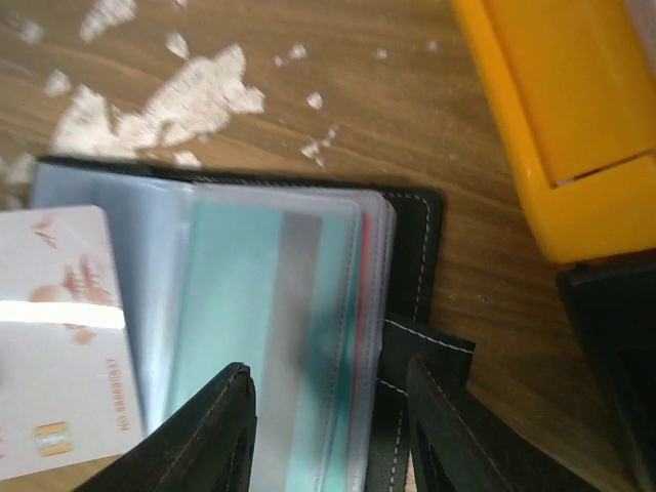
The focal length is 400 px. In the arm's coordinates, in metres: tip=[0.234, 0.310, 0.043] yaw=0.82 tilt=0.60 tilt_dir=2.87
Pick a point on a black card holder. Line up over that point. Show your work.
Black card holder: at (417, 205)
Spot straight below the gripper: (347, 371)
Gap right in the picture ≈ 0.019 m
Gap up in the picture ≈ 0.046 m
Picture right, in the arm's axes = (cos(yaw), sin(yaw)) = (cos(0.82), sin(0.82)) = (0.682, 0.731)
Picture up, in the arm's axes = (-sin(yaw), cos(yaw)) = (-0.731, 0.682)
Move = gap right * picture right + gap up * picture up = 0.019 * (0.682, 0.731) + 0.046 * (-0.731, 0.682) = (-0.021, 0.045) m
Target = tip + move = (0.234, 0.310) + (-0.021, 0.045) = (0.213, 0.355) m
Length of the move = sqrt((-0.021)^2 + 0.045^2) = 0.050 m
Lined up already (within 0.02 m)? 0.050 >= 0.02, so no
